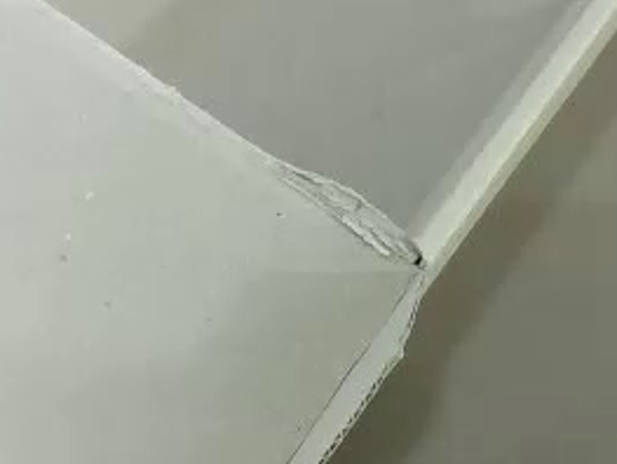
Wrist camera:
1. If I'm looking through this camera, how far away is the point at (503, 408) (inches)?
approx. 9.8 in
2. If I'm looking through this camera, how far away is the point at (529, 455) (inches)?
approx. 9.6 in
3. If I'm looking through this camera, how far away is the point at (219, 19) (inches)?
approx. 11.0 in
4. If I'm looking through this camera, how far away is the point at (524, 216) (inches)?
approx. 10.4 in
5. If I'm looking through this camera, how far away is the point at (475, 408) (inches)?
approx. 9.9 in
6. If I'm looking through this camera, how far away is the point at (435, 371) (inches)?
approx. 10.1 in
